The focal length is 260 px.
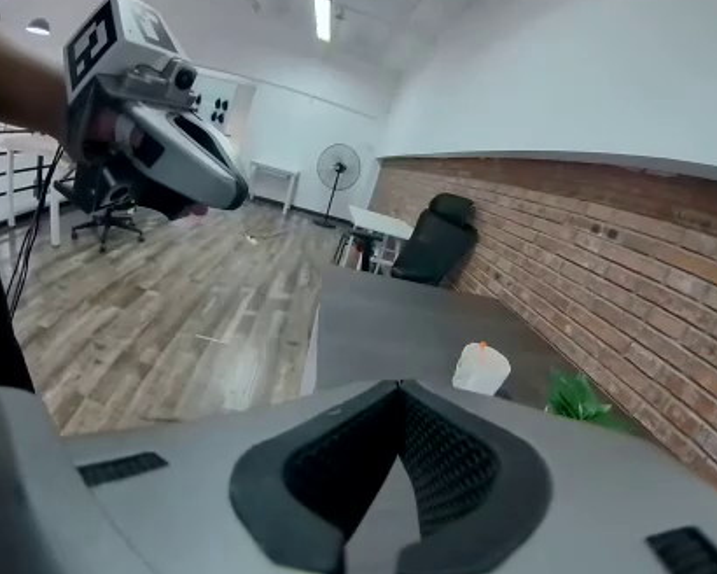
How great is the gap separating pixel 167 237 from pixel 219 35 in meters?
3.851

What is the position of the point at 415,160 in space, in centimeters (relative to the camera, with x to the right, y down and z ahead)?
(58.8, -137.0, 260.2)

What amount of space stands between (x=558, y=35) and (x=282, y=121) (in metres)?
4.294

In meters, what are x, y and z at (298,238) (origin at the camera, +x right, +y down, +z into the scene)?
(-0.805, -0.622, 3.474)

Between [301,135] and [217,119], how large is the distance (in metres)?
2.407

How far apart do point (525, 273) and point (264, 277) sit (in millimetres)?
2010

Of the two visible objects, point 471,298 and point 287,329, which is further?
point 287,329

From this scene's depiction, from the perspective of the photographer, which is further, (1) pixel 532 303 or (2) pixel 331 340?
(1) pixel 532 303

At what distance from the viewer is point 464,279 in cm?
140.4

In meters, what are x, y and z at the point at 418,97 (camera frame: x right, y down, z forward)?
(0.630, -2.173, 2.517)

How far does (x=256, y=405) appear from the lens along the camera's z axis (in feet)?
3.931

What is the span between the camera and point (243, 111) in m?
4.052

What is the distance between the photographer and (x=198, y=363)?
1.297 meters

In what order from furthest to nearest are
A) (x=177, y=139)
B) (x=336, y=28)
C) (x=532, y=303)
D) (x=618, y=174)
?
(x=336, y=28) → (x=532, y=303) → (x=618, y=174) → (x=177, y=139)

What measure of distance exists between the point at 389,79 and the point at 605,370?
4.866 m

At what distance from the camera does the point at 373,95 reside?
3.787 metres

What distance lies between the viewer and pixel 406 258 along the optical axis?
1.733m

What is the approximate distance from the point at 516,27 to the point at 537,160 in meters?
0.936

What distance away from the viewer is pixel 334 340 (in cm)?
56.7

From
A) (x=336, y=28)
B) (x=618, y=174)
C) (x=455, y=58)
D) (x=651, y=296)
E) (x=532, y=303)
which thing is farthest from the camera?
(x=336, y=28)

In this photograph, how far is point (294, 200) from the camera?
450.7 cm

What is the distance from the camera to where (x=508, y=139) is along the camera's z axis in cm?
98.8

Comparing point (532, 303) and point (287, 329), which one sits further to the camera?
point (287, 329)
